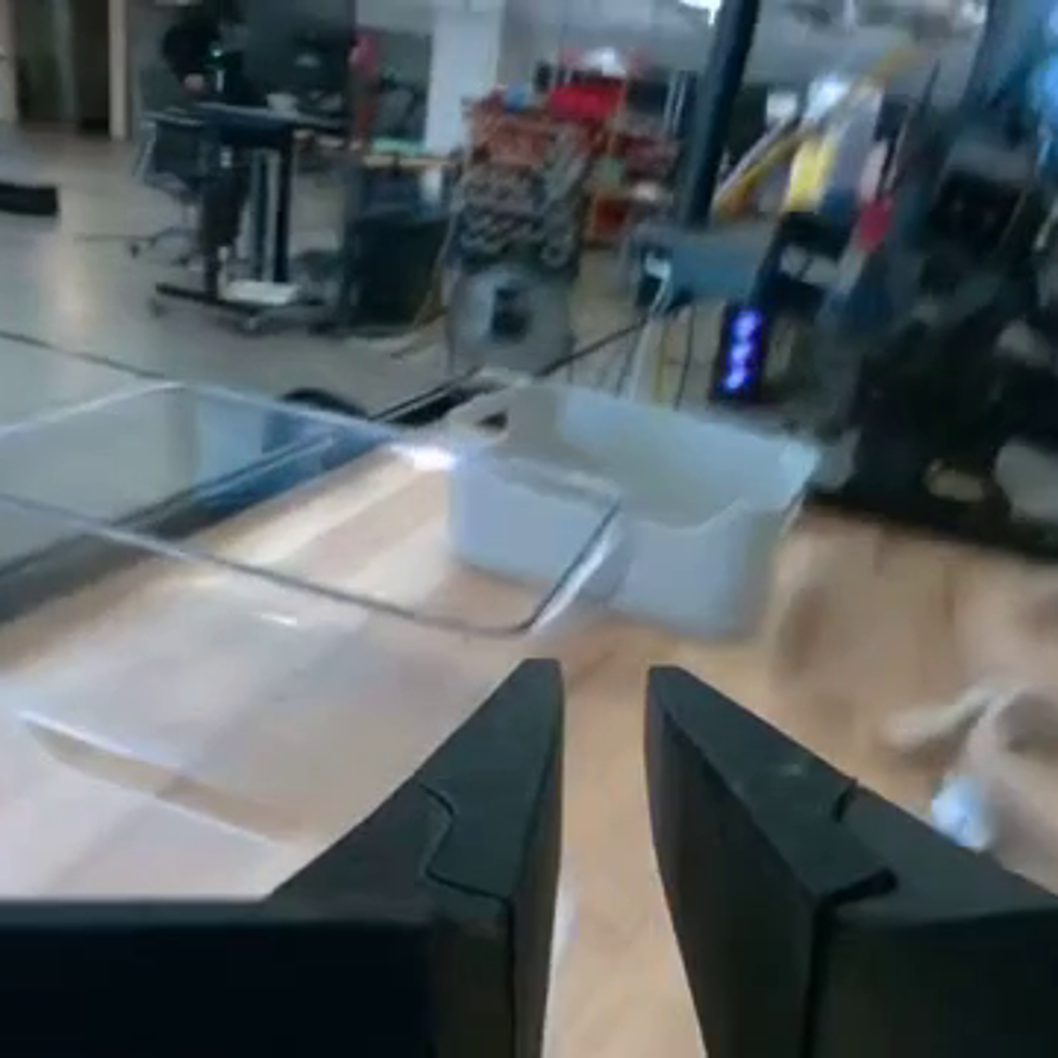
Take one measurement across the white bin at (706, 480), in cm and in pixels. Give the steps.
Physical size: about 14.8 cm
Edge pixels: (459, 467), (773, 544)
Size in the image = sqrt((773 - 459)^2 + (544 - 467)^2) = 323 px
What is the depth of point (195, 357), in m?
2.92
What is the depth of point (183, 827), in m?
0.29
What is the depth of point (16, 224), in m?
4.15
